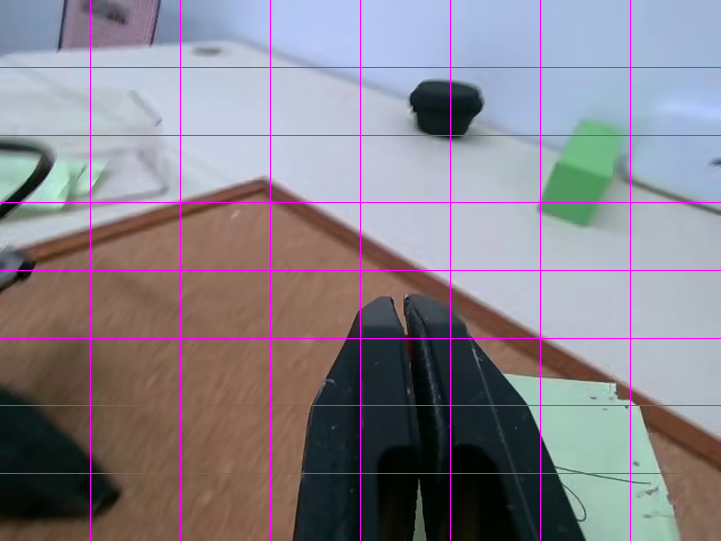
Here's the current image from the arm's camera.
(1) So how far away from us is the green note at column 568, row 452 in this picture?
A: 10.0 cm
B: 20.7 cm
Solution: A
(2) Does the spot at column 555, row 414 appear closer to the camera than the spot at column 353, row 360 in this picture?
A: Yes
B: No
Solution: B
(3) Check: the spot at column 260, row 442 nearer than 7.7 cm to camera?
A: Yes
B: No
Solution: B
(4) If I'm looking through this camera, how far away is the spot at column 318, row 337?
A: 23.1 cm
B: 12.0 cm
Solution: A
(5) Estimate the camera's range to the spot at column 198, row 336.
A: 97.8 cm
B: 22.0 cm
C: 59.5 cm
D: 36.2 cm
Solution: B
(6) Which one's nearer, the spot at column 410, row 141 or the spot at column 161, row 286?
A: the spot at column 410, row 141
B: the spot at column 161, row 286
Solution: B
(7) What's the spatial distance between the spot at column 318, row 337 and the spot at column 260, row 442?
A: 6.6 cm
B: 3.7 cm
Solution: A
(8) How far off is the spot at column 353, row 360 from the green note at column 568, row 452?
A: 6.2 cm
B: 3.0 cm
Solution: A
